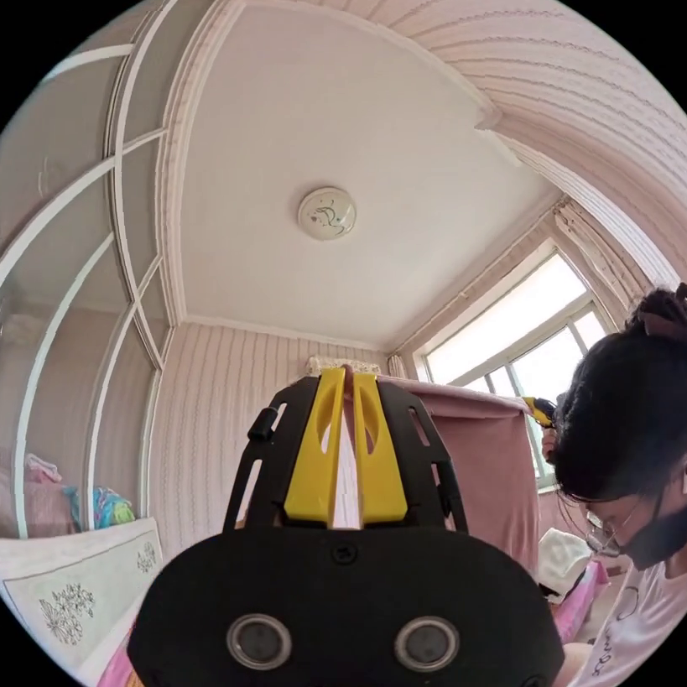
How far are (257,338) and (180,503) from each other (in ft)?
6.510

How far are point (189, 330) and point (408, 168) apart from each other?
9.008ft

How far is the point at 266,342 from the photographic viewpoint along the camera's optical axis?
281.1 centimetres

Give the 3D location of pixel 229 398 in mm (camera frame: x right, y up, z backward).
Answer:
(-1193, -542, -2252)

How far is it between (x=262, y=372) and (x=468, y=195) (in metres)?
2.667

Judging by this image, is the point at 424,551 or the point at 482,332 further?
the point at 482,332

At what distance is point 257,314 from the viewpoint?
8.619 ft

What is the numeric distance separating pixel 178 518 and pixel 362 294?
9.289 ft

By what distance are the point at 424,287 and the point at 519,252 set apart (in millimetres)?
1098

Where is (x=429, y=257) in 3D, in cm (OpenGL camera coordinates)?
(82.9, 84.8, -214.0)

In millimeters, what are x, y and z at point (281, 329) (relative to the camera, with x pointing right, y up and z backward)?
(-775, 185, -2900)

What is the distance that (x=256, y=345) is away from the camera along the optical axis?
2736mm

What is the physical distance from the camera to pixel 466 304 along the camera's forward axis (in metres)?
2.521

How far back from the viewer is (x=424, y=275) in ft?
7.658

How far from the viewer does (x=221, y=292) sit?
2.276 meters

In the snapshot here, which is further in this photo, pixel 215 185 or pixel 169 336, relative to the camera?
pixel 169 336

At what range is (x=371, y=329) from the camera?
3059 millimetres

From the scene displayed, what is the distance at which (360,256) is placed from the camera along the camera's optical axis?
2.093 m

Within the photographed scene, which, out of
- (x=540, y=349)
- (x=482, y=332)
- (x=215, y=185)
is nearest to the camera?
(x=215, y=185)

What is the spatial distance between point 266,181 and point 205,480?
2474mm

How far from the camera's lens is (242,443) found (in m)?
1.984

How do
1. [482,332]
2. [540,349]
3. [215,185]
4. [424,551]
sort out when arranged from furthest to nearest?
1. [482,332]
2. [540,349]
3. [215,185]
4. [424,551]

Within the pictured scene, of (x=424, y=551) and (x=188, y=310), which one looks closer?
(x=424, y=551)
